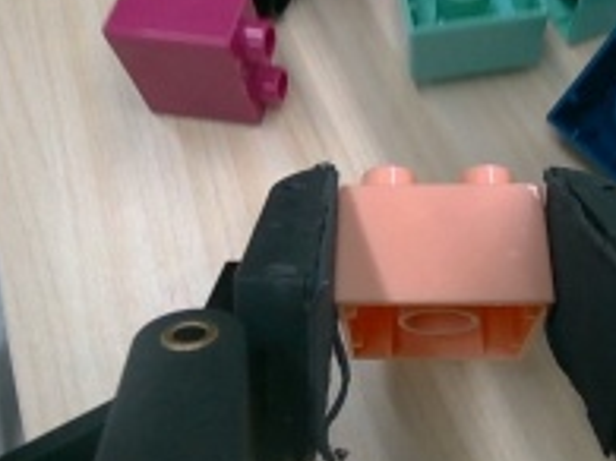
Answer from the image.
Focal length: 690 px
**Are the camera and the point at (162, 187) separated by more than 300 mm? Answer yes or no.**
No.

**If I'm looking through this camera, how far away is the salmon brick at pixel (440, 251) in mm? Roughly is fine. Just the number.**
94

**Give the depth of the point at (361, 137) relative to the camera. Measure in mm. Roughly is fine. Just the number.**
163

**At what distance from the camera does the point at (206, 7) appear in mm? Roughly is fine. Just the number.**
146

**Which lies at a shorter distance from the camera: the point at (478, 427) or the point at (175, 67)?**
point at (478, 427)

